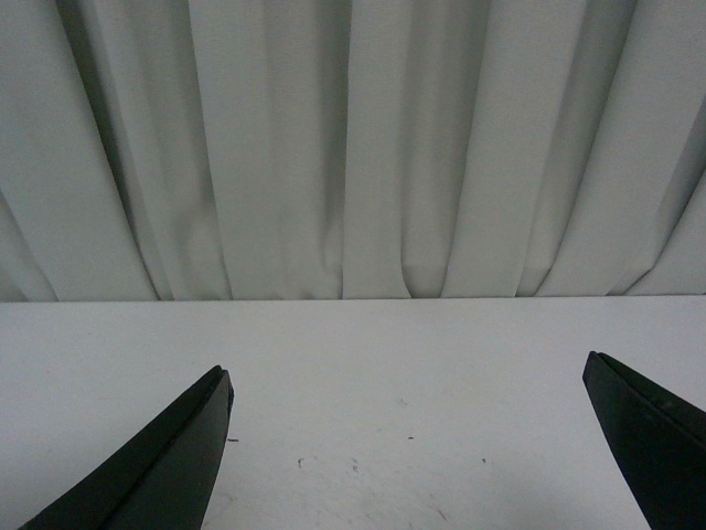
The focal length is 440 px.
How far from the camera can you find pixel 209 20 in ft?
1.23

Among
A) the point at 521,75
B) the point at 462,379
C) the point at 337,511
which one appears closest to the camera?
the point at 337,511

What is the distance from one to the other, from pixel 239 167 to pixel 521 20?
11.58 inches

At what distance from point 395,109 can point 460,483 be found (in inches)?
13.10

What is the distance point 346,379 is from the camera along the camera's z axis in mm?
467

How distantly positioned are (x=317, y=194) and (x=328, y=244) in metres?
0.07

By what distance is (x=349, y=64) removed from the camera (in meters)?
0.39

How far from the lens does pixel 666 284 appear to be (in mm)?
571

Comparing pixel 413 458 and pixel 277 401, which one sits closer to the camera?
pixel 413 458

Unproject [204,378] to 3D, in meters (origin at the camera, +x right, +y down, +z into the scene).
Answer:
(-0.031, 0.023, 0.092)

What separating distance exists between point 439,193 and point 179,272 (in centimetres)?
34.1

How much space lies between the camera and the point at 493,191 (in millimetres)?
468

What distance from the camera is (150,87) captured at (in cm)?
41.8

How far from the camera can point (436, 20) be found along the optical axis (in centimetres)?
38.7

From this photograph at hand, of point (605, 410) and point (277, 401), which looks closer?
point (605, 410)

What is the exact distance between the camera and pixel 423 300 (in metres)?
0.59

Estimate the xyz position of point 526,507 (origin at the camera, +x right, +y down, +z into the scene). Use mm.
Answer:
(135, 185, 339)

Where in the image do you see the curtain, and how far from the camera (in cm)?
(353, 145), 43.4 cm
